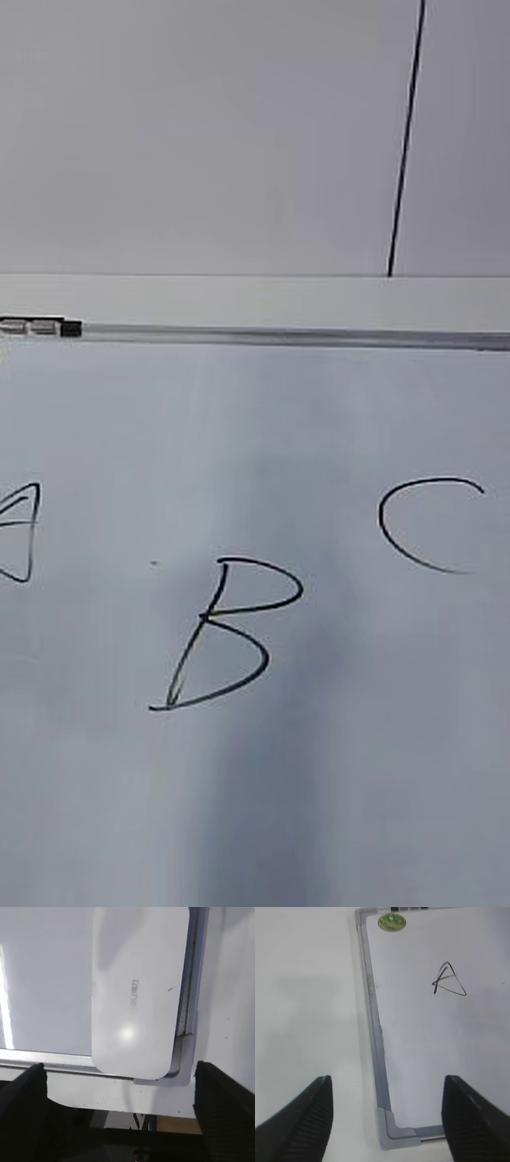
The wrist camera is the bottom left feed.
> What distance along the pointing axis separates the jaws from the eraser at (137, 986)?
About 6.9 cm, forward only.
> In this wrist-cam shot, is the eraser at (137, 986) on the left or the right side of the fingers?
Right, as far as I can tell.
